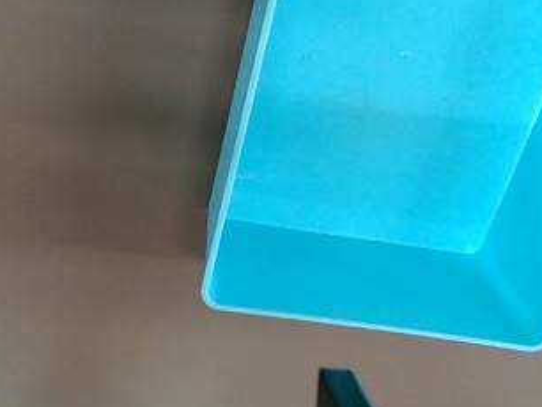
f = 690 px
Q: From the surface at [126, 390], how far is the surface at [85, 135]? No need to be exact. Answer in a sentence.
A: I'd say 0.25 m.
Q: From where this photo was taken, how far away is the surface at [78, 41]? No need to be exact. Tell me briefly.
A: Close to 0.45 m.
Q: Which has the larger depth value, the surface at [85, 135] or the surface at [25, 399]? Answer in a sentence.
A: The surface at [25, 399] is further away.
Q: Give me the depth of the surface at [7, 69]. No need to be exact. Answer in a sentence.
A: I'd say 0.45 m.
